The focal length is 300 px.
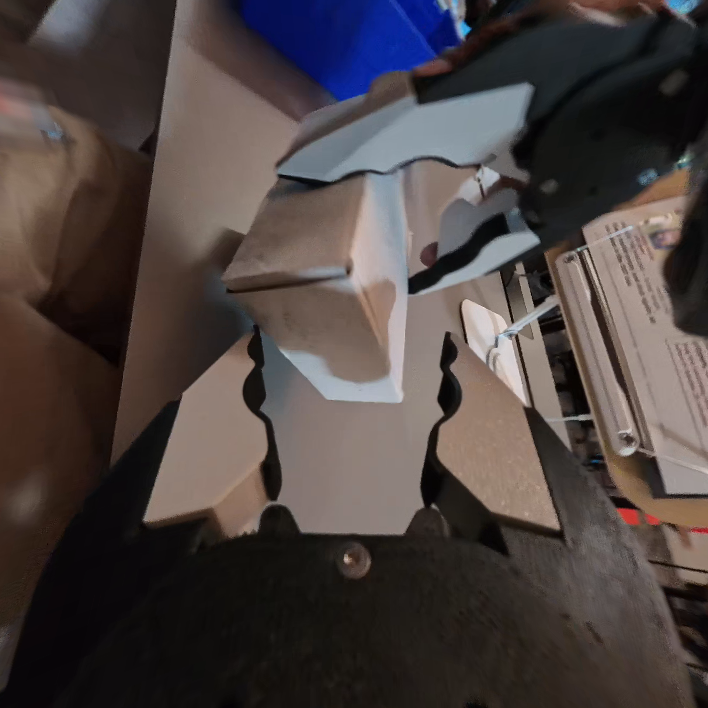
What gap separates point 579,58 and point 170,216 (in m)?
0.209

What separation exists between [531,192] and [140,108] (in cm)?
83.2

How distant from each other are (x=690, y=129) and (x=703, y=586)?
5.248 meters

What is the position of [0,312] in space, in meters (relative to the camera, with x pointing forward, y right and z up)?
(0.178, -0.212, 0.025)

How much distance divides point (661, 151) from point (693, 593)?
4.961 meters

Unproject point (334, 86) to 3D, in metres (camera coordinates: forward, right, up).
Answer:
(0.340, -0.023, 0.306)

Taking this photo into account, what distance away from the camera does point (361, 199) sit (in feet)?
0.389

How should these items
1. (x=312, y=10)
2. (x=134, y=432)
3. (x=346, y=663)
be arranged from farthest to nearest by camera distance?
(x=312, y=10) → (x=134, y=432) → (x=346, y=663)

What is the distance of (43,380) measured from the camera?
0.184m

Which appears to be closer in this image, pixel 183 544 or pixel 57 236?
pixel 183 544

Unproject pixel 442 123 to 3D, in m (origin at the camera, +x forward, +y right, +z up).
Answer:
(0.114, 0.034, 0.088)

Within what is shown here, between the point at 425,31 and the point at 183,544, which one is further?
the point at 425,31

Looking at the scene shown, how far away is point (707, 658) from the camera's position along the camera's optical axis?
9.115 feet

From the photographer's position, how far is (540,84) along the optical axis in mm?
104

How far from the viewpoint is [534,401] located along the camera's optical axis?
0.543 metres

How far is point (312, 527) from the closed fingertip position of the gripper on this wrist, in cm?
13.9

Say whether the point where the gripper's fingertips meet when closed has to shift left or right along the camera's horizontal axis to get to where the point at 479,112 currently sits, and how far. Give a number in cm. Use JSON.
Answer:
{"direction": "right", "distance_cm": 4.7}

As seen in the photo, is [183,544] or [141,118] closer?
[183,544]

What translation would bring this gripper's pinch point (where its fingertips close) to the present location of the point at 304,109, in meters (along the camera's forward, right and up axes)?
(0.155, -0.051, 0.239)

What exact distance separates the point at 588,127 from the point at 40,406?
31.0 cm

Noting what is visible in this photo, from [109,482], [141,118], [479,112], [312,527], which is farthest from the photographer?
[141,118]

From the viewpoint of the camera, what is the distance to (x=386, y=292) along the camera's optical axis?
13.7 centimetres

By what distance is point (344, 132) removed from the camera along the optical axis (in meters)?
0.120

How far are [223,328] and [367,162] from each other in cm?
12.8

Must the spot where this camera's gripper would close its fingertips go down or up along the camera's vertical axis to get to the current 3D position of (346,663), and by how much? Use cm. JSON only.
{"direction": "down", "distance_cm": 5.6}

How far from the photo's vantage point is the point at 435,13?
435 mm

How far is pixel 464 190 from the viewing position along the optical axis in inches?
22.93
